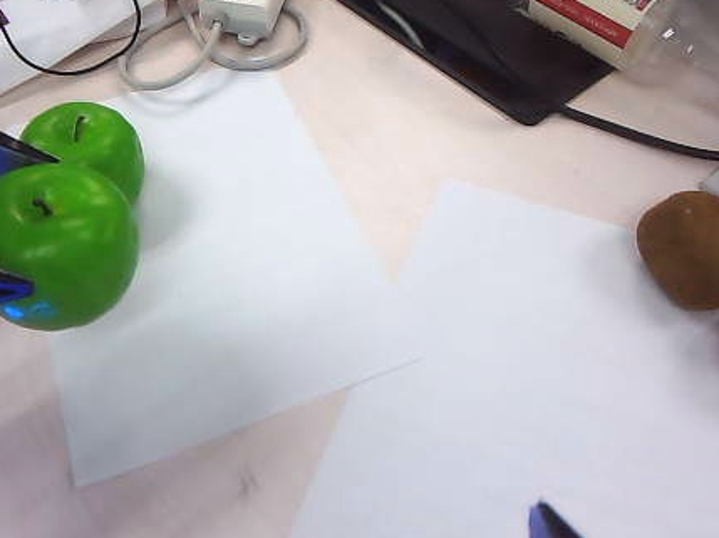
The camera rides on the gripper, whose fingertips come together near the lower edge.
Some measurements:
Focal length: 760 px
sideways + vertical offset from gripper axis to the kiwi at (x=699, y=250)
right by 22.6 centimeters, then down by 16.0 centimeters
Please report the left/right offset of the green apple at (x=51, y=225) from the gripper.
left by 11.0 centimeters
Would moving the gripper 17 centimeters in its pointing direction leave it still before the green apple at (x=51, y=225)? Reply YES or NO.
YES
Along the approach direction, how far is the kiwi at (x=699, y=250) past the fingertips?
29.9 centimeters
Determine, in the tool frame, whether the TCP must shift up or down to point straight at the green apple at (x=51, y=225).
down
